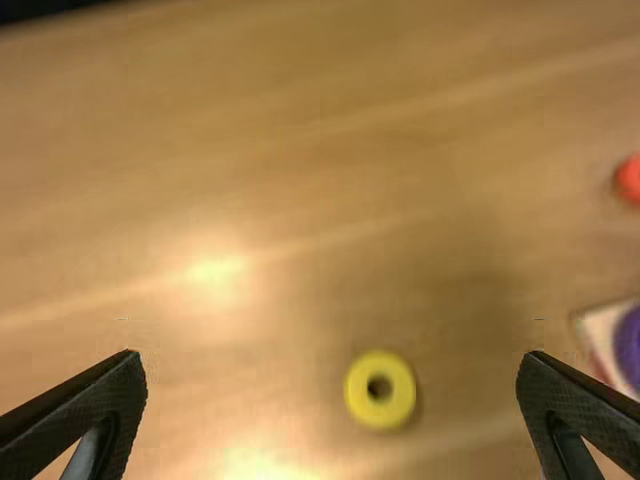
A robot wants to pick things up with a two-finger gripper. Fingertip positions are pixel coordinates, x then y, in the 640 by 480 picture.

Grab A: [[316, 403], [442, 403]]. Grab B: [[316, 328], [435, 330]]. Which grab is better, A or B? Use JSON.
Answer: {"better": "A", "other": "misses"}

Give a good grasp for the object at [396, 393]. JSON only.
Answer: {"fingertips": [[355, 346], [403, 436]]}

